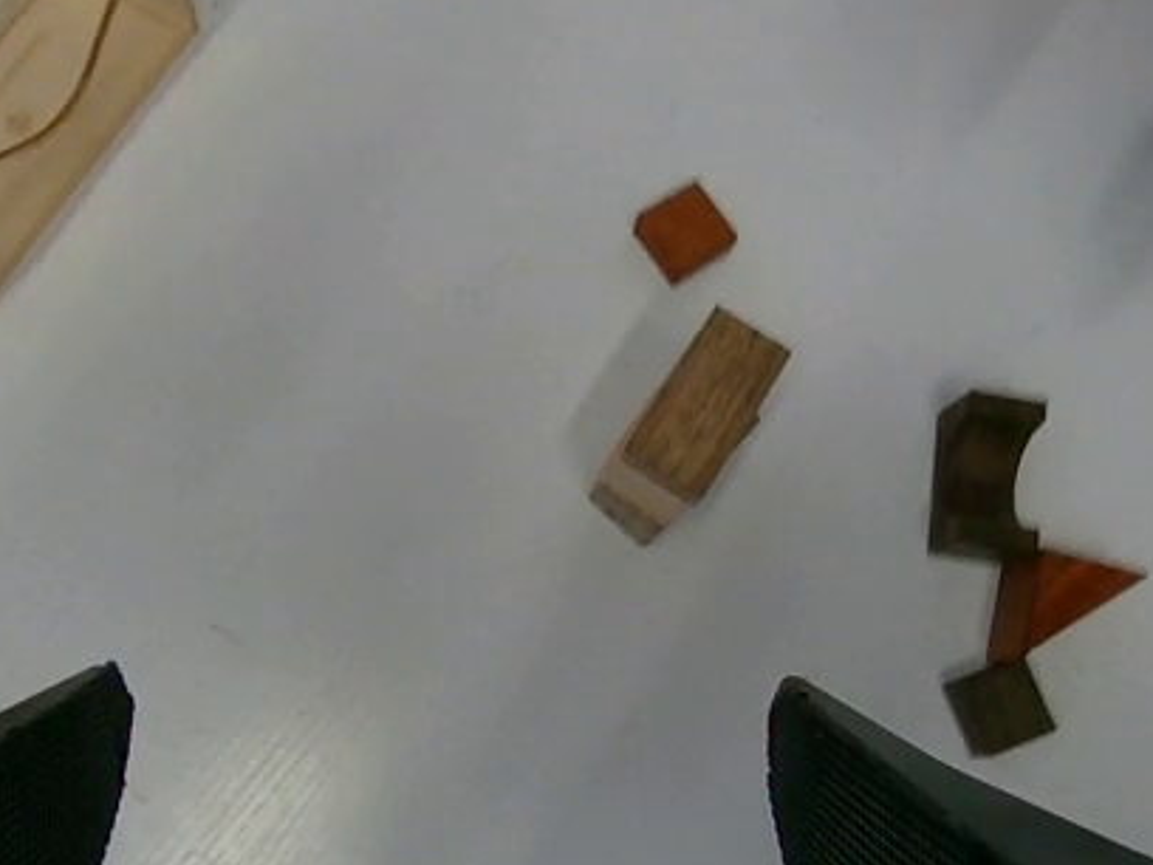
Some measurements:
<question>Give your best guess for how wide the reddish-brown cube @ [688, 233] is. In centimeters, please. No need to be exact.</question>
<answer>3 cm</answer>
